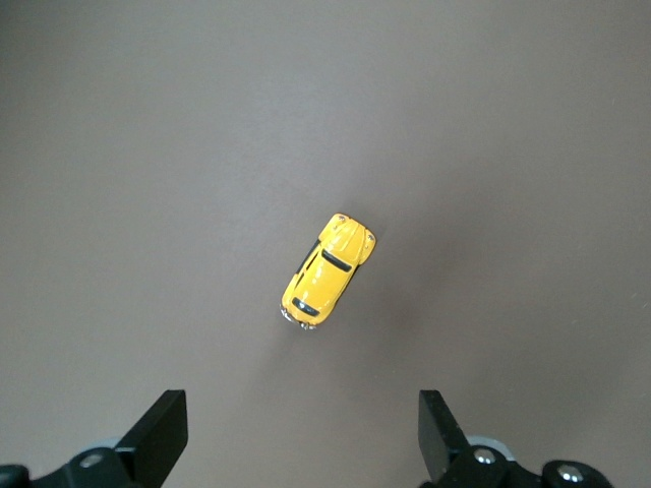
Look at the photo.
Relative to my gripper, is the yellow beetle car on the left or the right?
Right, I think.
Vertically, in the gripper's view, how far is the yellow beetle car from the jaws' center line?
That's 4.9 centimetres up, gripper frame.
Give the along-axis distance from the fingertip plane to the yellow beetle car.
Around 19.0 centimetres to go.
